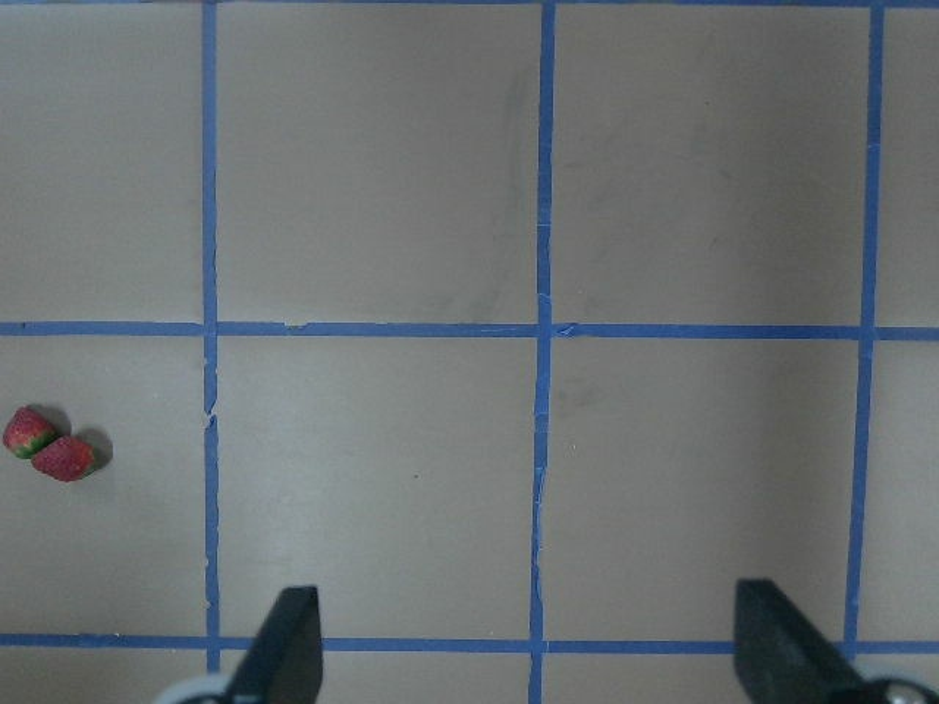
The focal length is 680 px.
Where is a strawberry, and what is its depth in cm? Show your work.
Position in the image: (27, 433)
Opposite edges: (12, 419), (41, 448)
Size in pixels = sqrt((41 - 12)^2 + (448 - 419)^2) = 41 px
True size: about 2.9 cm
Depth = focal length * true size / size in pixels = 680 * 2.9 / 41 = 48.1 cm
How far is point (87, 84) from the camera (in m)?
0.49
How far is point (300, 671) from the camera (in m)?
0.13
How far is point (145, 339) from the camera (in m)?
0.50
